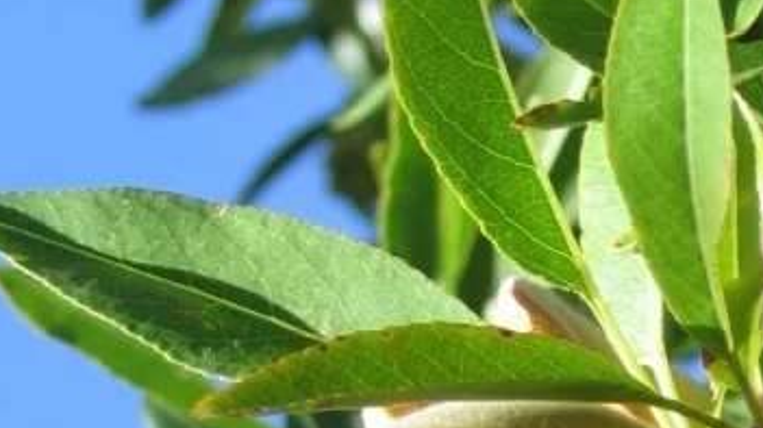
The z-distance from the camera to the narrow green leaf at (x=431, y=372) is 9 in.
